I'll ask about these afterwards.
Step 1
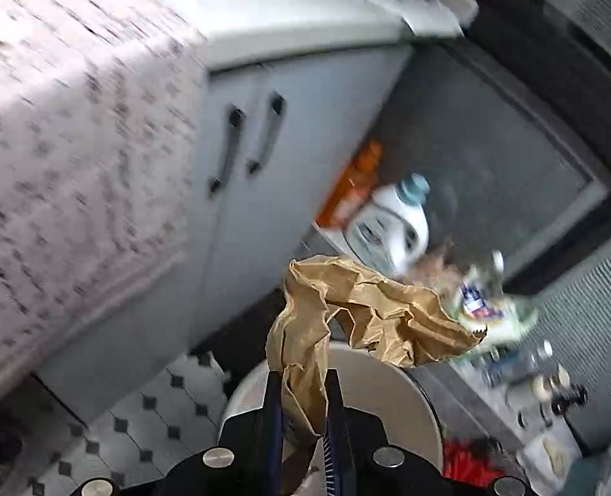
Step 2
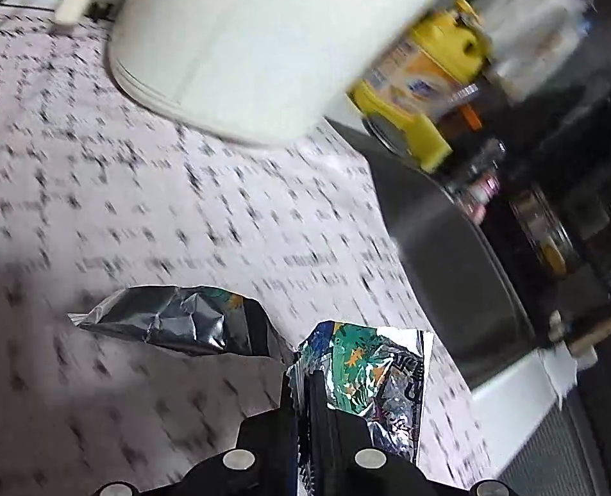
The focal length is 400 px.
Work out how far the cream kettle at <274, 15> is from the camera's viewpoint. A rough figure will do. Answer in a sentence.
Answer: The camera's distance to the cream kettle at <274, 15> comes out to 23 cm.
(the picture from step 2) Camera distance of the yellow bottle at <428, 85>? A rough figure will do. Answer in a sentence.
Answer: Measured from the camera, the yellow bottle at <428, 85> is 57 cm away.
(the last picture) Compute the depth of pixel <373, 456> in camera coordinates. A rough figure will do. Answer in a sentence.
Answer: Along the camera's viewing axis, pixel <373, 456> is 8 cm out.
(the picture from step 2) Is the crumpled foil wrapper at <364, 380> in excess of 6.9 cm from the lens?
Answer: Yes.
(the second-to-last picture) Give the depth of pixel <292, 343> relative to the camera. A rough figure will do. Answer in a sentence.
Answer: The distance between the lens and pixel <292, 343> is 12 cm.
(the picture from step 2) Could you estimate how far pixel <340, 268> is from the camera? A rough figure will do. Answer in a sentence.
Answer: The z-distance from the camera to pixel <340, 268> is 32 cm.
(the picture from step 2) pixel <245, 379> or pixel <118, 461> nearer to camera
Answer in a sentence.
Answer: Of pixel <245, 379> and pixel <118, 461>, the shallower in depth is pixel <118, 461>.
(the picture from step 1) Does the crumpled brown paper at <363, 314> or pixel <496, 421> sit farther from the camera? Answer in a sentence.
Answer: Between the crumpled brown paper at <363, 314> and pixel <496, 421>, the object deeper in the scene is pixel <496, 421>.
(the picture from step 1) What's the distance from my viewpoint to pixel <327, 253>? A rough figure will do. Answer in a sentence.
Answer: The range from the camera to pixel <327, 253> is 96 cm.
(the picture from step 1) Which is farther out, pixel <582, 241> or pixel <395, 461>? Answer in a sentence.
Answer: Depth comparison of pixel <582, 241> and pixel <395, 461>: the farther is pixel <582, 241>.
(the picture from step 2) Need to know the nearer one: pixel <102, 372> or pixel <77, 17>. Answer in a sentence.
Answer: Out of pixel <102, 372> and pixel <77, 17>, closest to the camera is pixel <102, 372>.
